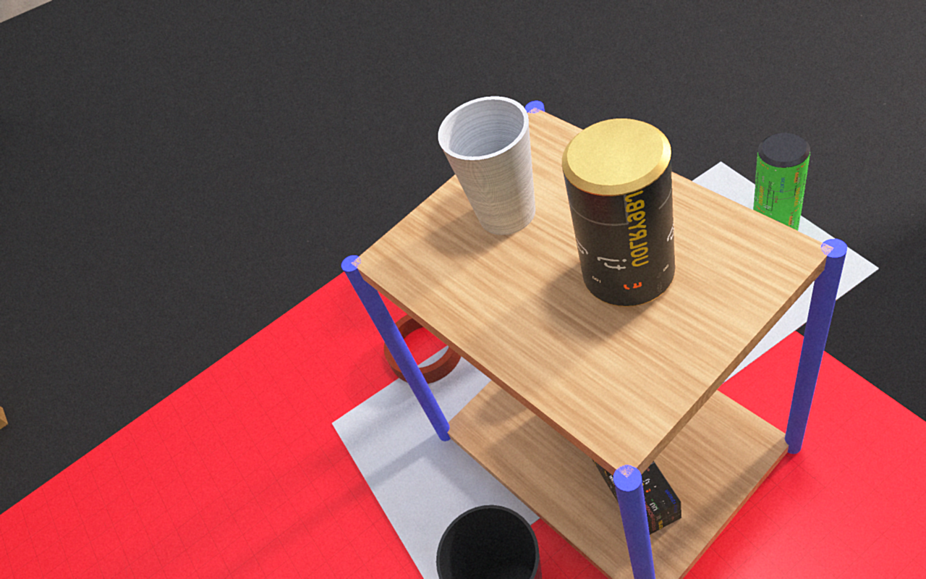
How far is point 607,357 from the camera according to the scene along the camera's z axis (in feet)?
1.731

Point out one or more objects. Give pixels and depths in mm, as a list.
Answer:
- can (781, 178): 841 mm

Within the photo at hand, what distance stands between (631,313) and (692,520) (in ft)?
0.986

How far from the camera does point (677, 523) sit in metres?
0.742

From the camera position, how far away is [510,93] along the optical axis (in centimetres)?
220.2

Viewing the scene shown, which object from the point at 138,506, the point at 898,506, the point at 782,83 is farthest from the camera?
the point at 782,83

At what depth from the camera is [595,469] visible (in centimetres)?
79.4

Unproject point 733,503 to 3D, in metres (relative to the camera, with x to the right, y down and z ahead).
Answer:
(0.260, 0.205, 0.741)

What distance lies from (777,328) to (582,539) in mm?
325

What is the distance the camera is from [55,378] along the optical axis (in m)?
1.949

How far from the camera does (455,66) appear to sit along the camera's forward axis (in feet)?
7.679

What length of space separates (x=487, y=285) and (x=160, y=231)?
1844 mm

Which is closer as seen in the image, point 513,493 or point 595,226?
point 595,226

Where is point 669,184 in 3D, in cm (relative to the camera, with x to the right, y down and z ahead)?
(12.7, -6.5, 47.6)

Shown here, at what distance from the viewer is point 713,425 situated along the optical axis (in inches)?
31.20

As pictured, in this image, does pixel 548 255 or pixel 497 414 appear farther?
pixel 497 414

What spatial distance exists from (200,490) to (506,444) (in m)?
0.372

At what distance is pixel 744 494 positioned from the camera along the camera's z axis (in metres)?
0.743
